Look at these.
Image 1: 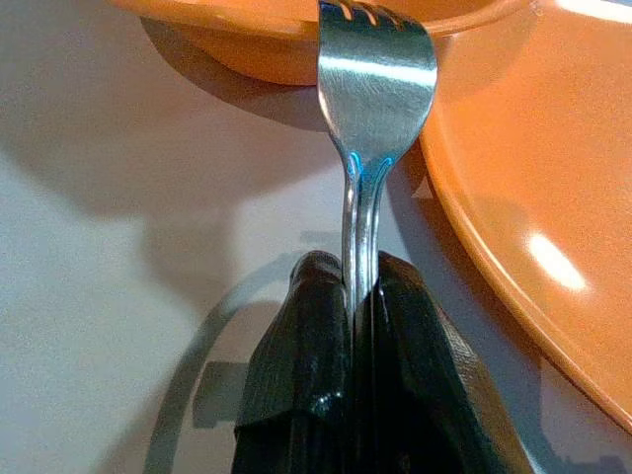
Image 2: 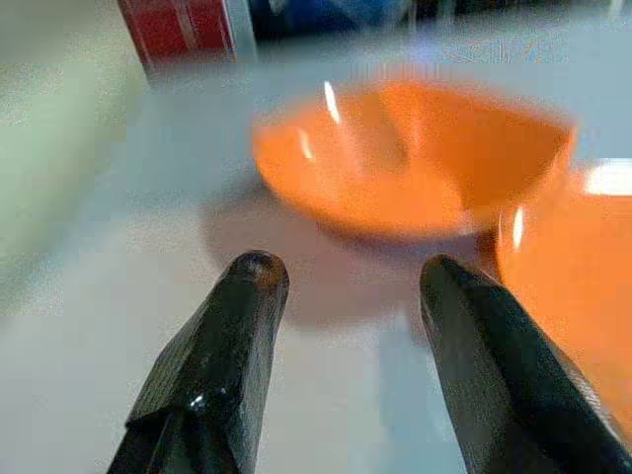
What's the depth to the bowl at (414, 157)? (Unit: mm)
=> The depth is 309 mm.
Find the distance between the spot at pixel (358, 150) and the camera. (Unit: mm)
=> Depth: 310 mm.
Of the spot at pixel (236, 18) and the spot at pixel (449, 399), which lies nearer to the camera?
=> The spot at pixel (449, 399) is the nearer one.
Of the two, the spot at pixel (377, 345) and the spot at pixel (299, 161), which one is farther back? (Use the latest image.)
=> The spot at pixel (299, 161) is the farther one.
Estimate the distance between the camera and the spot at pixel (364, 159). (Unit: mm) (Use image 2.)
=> The camera is 311 mm from the spot at pixel (364, 159).
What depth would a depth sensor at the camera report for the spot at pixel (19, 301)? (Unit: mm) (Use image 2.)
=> Roughly 255 mm.
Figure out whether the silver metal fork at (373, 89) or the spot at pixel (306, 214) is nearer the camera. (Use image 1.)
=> That's the silver metal fork at (373, 89).
